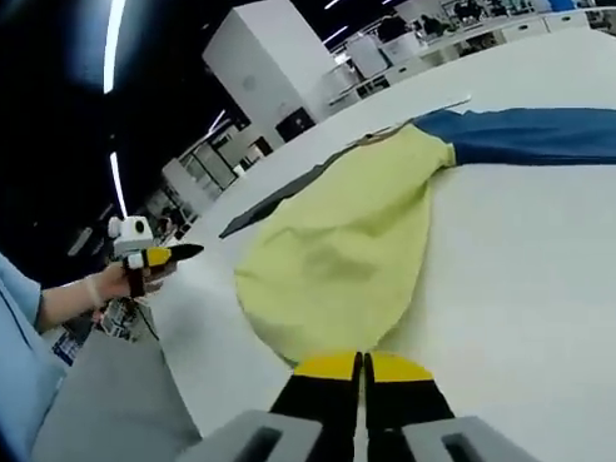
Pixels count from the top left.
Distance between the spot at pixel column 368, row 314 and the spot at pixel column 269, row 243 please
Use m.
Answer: 0.194 m or so.
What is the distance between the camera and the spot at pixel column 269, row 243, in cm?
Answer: Depth: 33.3 cm.
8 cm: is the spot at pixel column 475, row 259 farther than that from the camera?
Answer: yep
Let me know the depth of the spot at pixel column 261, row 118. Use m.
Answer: The camera is 3.341 m from the spot at pixel column 261, row 118.
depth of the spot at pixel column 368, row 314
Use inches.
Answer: Its depth is about 6.5 in.
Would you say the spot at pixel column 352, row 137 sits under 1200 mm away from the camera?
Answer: yep
